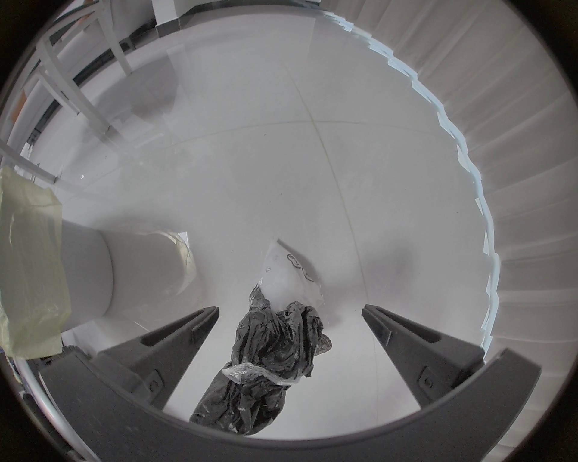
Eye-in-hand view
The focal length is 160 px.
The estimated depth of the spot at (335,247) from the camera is 24.3 centimetres.
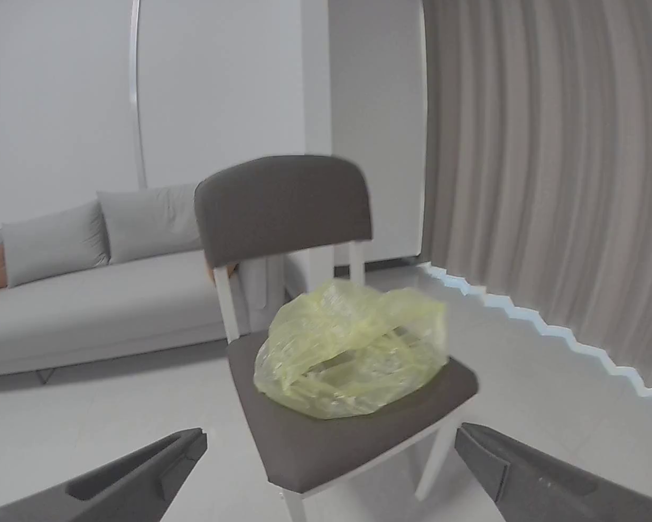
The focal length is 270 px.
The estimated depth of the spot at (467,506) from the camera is 49.1 centimetres.
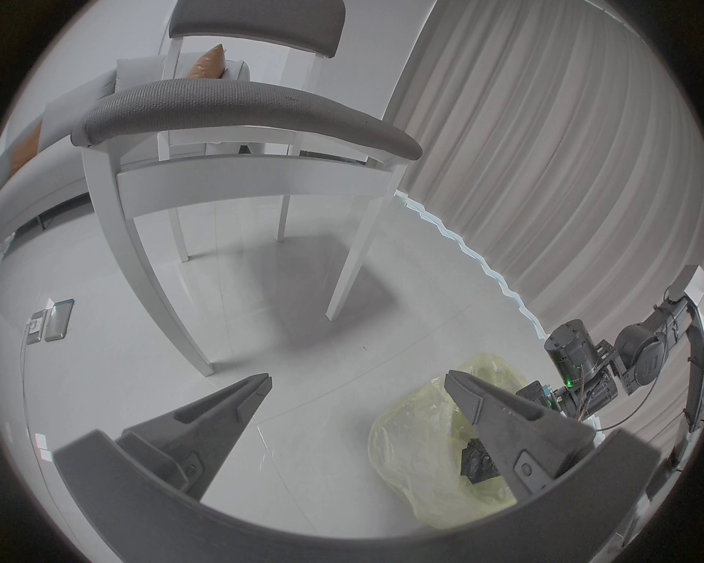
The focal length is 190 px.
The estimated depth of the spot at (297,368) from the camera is 39.7 centimetres.
